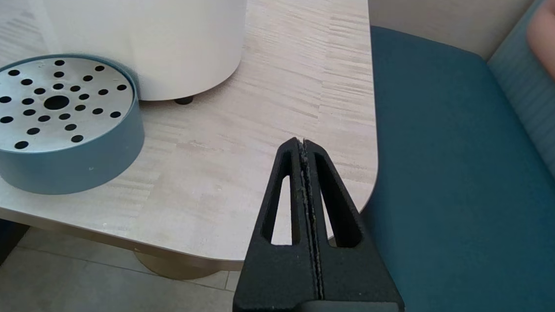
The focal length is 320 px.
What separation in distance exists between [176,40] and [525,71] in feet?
3.784

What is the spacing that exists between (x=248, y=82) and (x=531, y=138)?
94.1 cm

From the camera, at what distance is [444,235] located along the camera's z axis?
0.633 metres

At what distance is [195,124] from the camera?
31.9cm

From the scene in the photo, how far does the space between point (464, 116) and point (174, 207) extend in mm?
908

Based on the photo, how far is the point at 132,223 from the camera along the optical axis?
0.784 feet

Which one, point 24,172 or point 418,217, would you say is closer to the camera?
point 24,172

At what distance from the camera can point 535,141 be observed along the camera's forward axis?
92.0 cm

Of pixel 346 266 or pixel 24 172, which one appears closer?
pixel 346 266

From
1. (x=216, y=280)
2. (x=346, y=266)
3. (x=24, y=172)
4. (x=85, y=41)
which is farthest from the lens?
(x=216, y=280)

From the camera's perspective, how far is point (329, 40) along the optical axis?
1.573ft

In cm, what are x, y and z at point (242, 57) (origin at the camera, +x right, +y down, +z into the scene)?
(-4.6, -12.8, 41.2)

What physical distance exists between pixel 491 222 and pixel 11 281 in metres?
1.288

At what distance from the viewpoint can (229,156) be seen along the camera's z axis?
29.8 centimetres

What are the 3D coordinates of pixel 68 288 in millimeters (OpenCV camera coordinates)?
(-623, 395, 908)

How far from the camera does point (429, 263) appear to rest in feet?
1.923

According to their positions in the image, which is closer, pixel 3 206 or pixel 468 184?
pixel 3 206

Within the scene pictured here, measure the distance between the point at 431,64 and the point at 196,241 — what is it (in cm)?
107.8

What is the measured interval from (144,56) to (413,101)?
0.827 meters

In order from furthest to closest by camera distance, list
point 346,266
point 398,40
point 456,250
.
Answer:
point 398,40 → point 456,250 → point 346,266

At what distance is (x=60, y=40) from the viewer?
0.268 metres

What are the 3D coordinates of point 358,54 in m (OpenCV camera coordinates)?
(0.117, -0.148, 0.464)

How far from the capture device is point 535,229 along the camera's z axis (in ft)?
2.217
